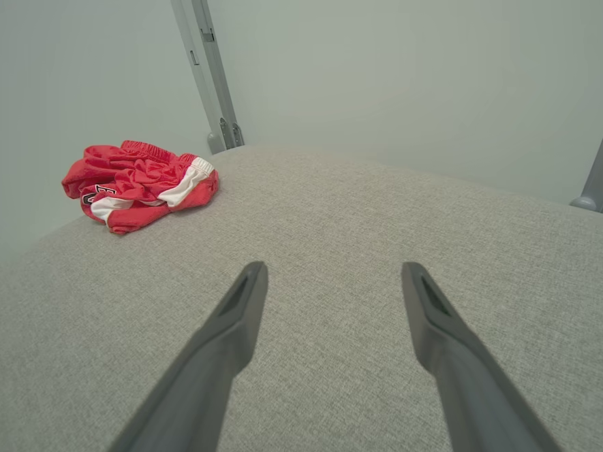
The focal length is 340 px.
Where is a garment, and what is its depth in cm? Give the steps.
Position in the image: (133, 182)
Endpoints: (80, 200), (198, 156)
Size in the image = √((198 − 80)² + (200 − 156)²) = 126 px
Real size ≈ 15.1 cm
Distance = focal length × real size / size in the image = 340 × 15.1 / 126 = 40.7 cm
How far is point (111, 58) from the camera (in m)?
0.762
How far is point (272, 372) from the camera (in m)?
0.213
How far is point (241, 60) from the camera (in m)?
0.950
